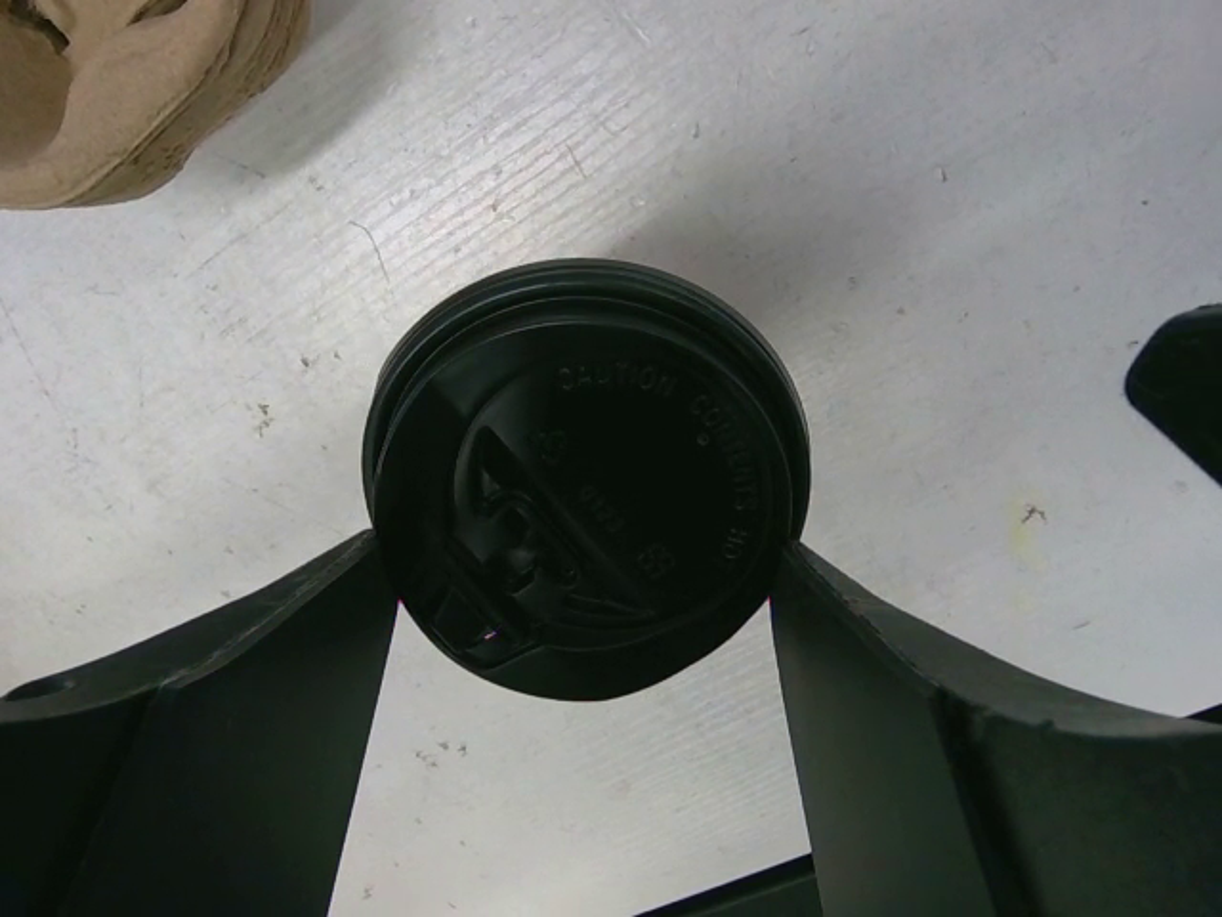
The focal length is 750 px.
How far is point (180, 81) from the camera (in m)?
0.153
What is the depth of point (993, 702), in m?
0.072
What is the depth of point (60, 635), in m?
0.297
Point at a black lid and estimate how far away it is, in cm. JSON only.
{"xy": [587, 472], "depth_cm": 13.5}
